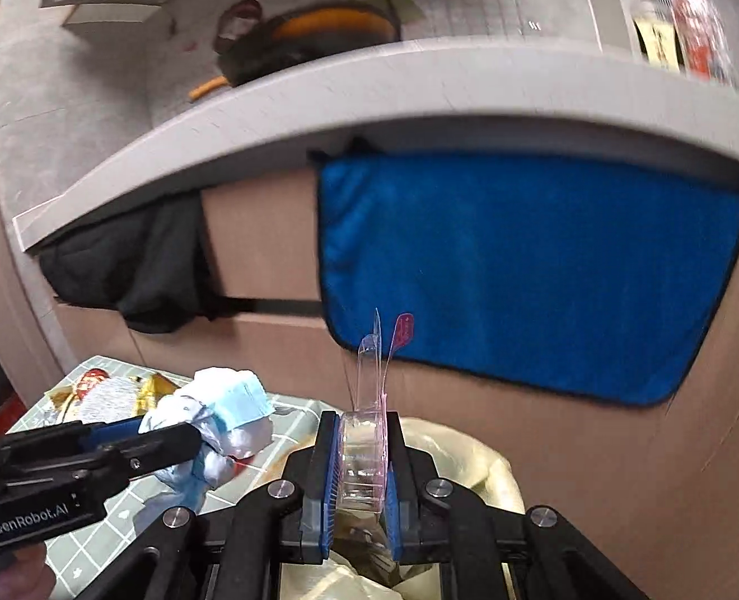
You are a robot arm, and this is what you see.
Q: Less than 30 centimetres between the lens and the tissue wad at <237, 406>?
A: yes
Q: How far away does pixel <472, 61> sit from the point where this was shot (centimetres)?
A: Somewhere near 17.5 centimetres.
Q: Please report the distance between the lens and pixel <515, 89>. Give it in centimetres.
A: It's about 17.4 centimetres away.
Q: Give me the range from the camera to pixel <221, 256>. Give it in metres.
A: Somewhere near 0.350 metres.
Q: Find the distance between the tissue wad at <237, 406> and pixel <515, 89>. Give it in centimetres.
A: About 25.4 centimetres, straight-line.
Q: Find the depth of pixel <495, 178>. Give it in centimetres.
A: Maybe 22.4 centimetres.
